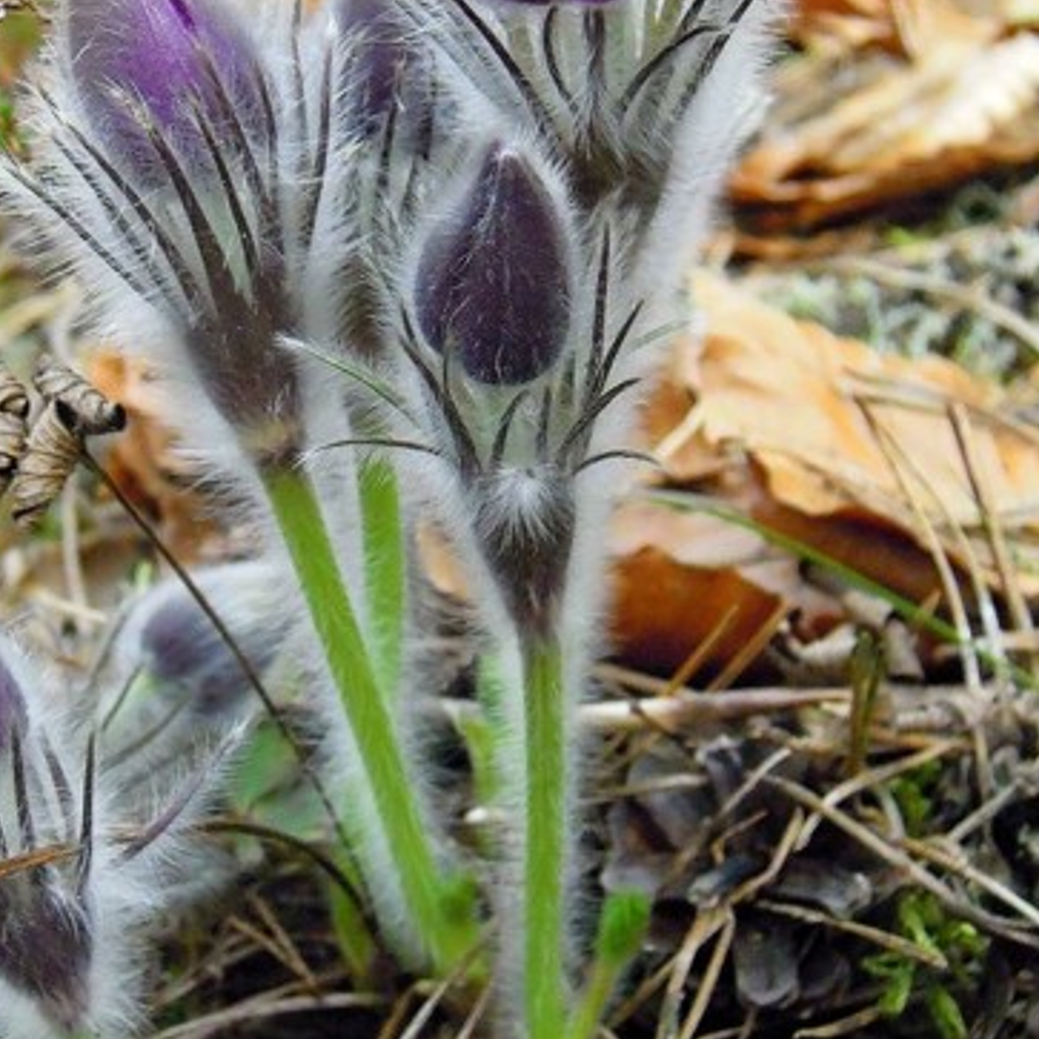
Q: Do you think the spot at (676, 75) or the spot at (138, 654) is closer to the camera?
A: The spot at (676, 75)
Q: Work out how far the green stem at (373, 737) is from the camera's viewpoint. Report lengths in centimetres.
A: 37.5 centimeters
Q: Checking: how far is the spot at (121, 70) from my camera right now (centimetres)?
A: 34.1 centimeters
